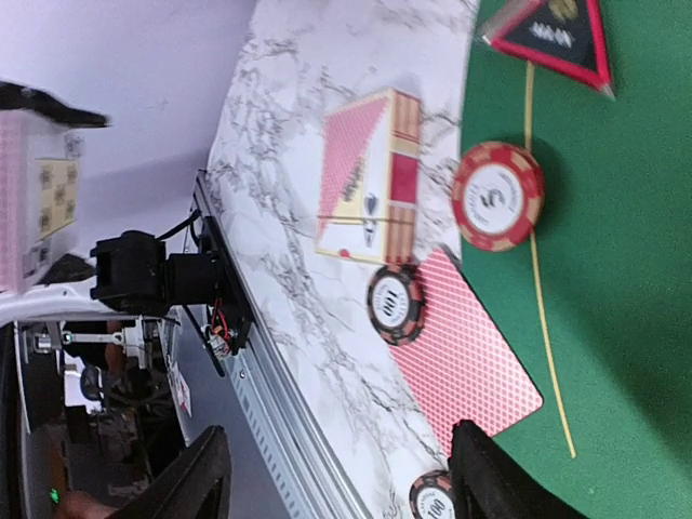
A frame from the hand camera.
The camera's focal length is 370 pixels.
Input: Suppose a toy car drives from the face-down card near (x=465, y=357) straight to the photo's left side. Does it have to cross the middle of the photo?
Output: yes
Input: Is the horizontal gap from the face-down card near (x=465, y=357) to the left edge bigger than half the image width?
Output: yes
